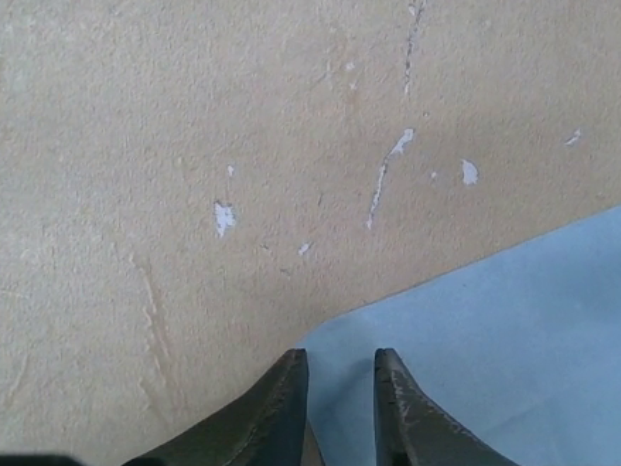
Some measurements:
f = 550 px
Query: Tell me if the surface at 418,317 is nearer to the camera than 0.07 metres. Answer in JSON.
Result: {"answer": false}
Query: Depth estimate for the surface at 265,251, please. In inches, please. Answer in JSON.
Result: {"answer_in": 6.0}
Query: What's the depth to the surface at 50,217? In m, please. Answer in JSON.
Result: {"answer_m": 0.144}
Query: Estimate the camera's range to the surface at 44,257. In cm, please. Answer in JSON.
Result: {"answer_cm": 14.4}
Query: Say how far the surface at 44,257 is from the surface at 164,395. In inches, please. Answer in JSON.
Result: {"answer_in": 1.8}
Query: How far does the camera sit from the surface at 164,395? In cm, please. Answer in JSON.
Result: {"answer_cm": 14.8}
